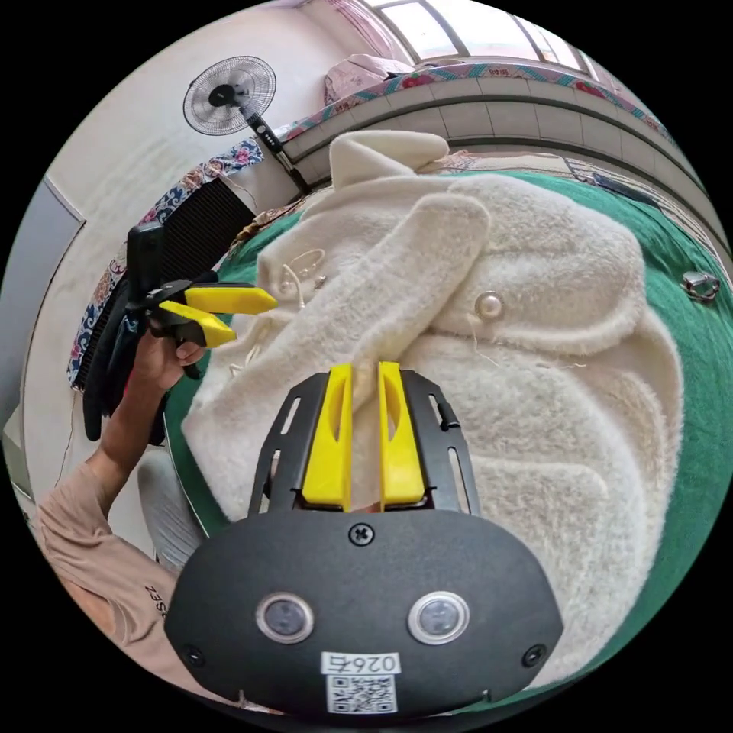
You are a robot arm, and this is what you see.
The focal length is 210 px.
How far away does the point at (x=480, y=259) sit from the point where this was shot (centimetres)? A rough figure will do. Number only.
16
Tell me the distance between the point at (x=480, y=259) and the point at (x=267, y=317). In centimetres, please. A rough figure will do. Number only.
26
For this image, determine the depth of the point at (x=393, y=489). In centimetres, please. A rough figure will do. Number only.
6
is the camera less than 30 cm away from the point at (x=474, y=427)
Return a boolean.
true
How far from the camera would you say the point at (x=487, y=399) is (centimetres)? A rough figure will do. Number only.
12
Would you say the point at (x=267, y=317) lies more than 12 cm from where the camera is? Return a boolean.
true
